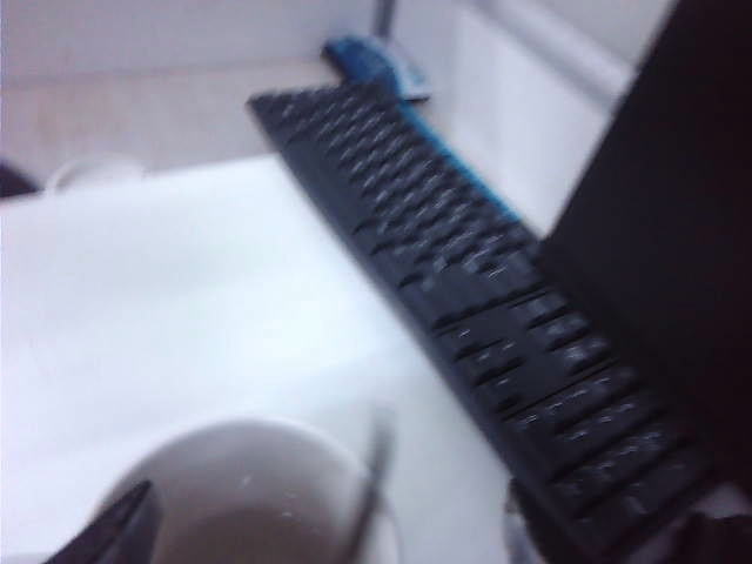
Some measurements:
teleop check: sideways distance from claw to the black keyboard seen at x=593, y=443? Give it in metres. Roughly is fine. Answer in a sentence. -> The lateral shift required before the jaws line up with the black keyboard is 0.12 meters to the right.
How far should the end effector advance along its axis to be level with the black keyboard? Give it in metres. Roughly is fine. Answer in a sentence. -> Moving straight along its axis, the tool tip reaches the level of the black keyboard after 0.14 meters.
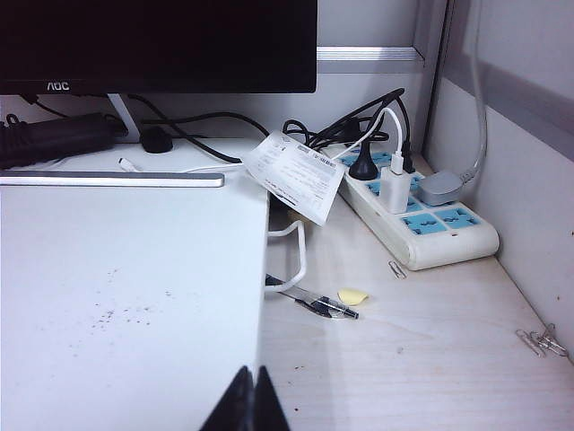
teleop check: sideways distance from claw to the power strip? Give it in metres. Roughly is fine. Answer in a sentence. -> The lateral shift required before the jaws line up with the power strip is 0.13 meters to the right.
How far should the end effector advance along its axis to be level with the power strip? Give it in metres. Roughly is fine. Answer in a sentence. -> Moving straight along its axis, the tool tip reaches the level of the power strip after 0.26 meters.
